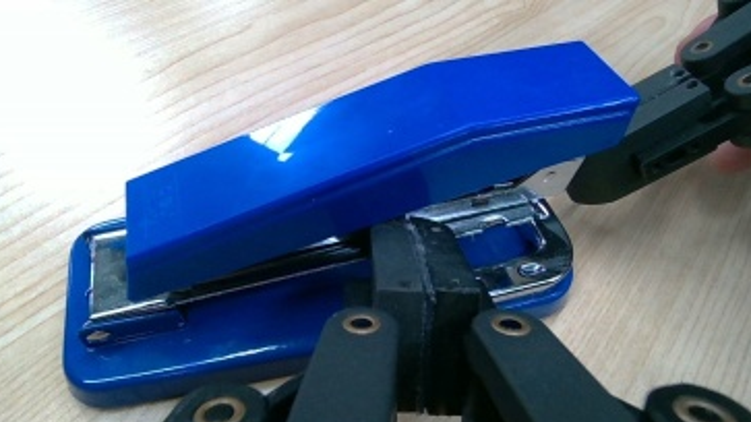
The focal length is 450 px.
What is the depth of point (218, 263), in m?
0.090
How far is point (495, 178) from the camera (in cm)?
9.4
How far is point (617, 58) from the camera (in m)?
0.216
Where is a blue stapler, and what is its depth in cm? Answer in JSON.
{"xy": [214, 278], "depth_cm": 9.3}
